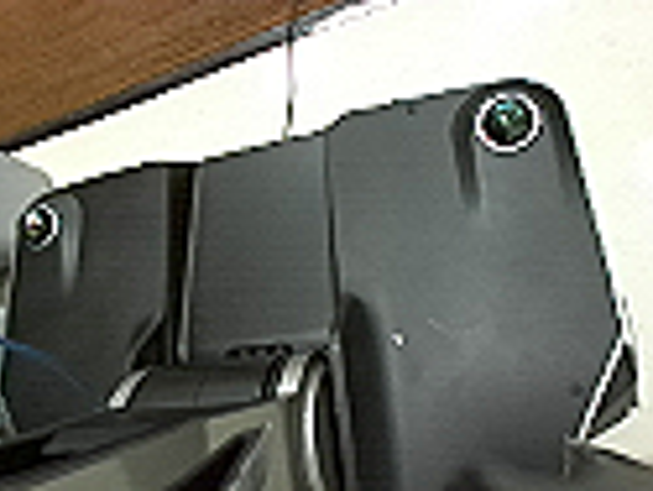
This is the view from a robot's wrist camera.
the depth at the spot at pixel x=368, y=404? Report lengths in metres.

0.404 metres

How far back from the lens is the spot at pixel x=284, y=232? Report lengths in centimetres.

50.5 centimetres

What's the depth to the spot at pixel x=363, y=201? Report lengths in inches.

17.7 inches

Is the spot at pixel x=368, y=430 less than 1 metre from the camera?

Yep

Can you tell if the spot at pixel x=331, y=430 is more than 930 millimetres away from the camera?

Nope

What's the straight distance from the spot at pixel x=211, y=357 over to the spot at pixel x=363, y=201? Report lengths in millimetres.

225 millimetres

